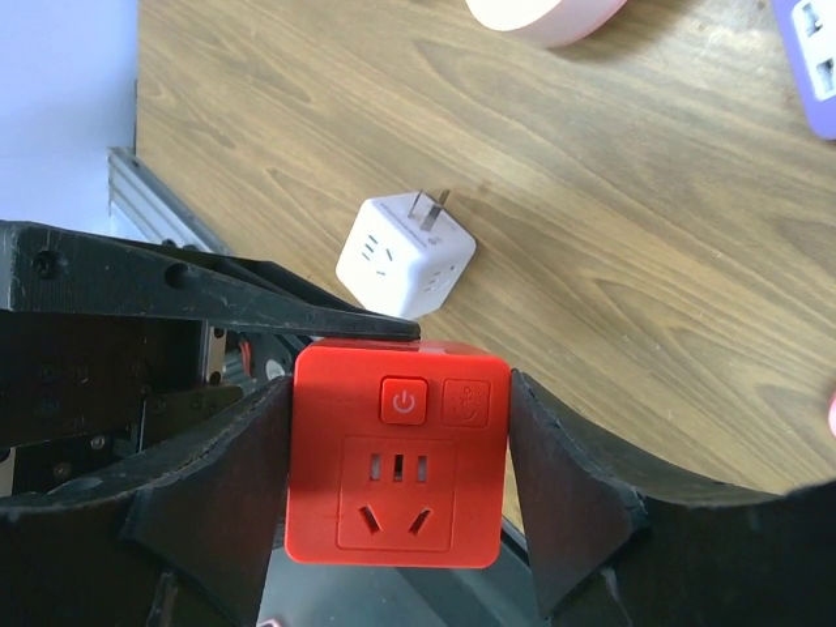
[request] If the robot collected items in top-down order as shown in the photo, which of the pink round socket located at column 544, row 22 or the red cube adapter would be collected later?
[reply] the red cube adapter
[request] Which way does the red cube adapter slide in the picture if it's pulled away from the pink round socket, left or right?
[reply] left
[request] As the camera sees it, on which side, left or right, is the pink round socket free to be touched without a sideways swipe also catching the red cube adapter?
[reply] right
[request] To tap the purple power strip on the edge farthest from the gripper, which edge should the gripper aim for, right or left as seen by the camera?
[reply] right
[request] For 'the gripper does not have the purple power strip on its ___ side' to be accurate in the camera view, which word goes in the blank, left or right?
[reply] left
